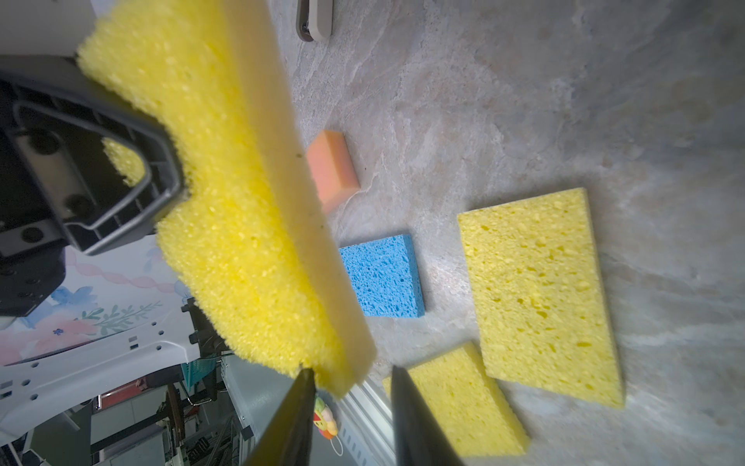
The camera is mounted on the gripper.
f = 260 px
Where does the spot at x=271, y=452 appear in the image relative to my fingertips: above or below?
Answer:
Below.
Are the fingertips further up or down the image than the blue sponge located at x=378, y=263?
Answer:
Down.
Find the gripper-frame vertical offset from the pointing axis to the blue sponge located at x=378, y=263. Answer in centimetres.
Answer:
Down: 6.2 centimetres.
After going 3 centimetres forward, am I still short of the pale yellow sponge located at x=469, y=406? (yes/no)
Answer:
Yes.
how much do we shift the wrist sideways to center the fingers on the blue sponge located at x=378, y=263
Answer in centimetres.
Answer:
Right: 3.0 centimetres.
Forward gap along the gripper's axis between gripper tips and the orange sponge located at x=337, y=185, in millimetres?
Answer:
217 millimetres.
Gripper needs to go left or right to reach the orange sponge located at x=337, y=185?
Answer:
Left.
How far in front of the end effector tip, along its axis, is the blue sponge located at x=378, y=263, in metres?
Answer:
0.170 metres.
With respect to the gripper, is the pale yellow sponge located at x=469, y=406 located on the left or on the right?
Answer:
Right.
